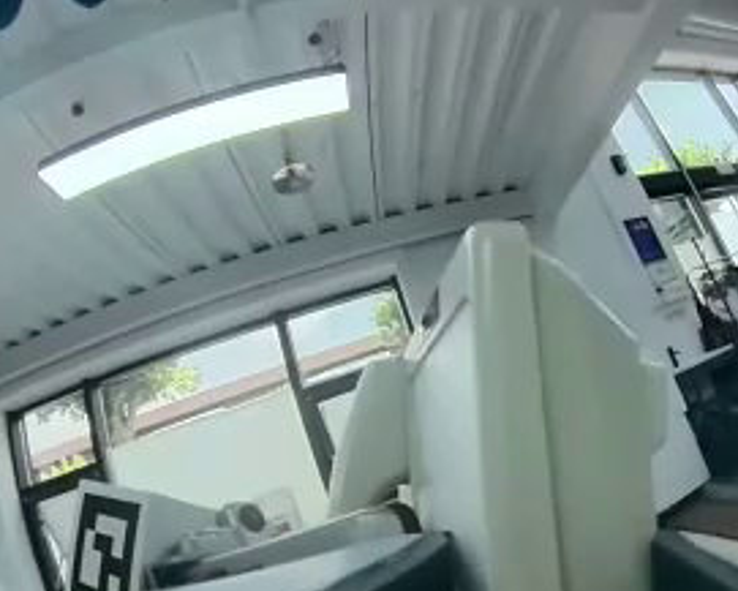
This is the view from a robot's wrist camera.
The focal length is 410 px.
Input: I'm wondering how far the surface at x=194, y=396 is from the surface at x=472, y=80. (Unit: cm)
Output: 285.4 cm.
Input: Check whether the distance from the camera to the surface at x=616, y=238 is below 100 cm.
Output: No.
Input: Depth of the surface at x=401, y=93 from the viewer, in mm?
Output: 2060 mm.
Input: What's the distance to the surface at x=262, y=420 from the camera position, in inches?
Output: 121.7 in.
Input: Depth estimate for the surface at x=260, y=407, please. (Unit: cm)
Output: 312.9 cm.
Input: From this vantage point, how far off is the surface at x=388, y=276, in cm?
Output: 332.6 cm.
